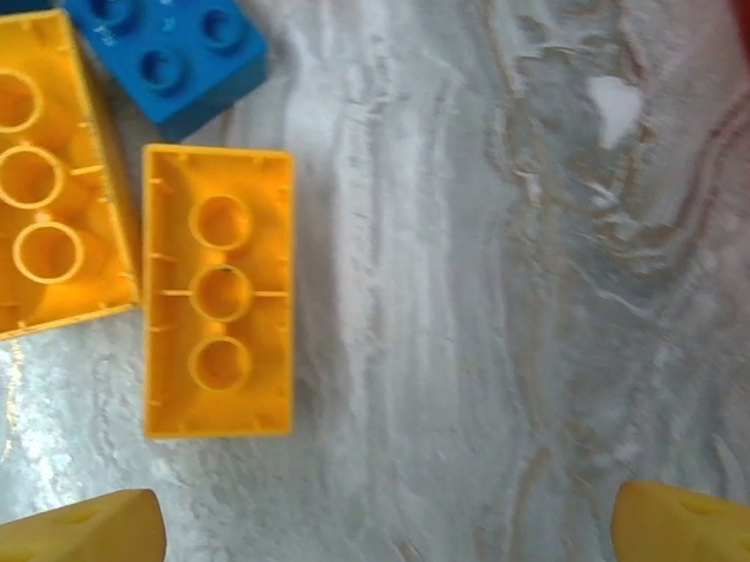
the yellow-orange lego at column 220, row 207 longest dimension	6.3 centimeters
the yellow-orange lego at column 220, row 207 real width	3.1 centimeters
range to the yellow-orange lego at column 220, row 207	12.2 centimeters
